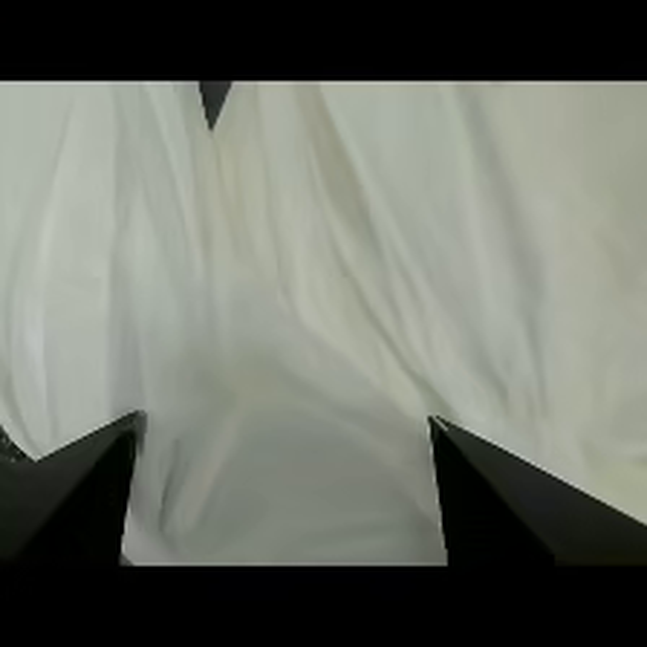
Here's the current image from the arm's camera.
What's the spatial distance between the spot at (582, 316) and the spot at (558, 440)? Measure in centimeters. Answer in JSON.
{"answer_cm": 4}

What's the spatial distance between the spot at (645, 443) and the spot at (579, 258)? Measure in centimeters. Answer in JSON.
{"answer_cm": 7}

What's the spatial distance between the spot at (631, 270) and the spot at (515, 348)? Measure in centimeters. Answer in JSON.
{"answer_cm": 5}

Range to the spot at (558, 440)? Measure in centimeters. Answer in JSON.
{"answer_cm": 23}

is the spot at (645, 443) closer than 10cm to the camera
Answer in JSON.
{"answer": false}

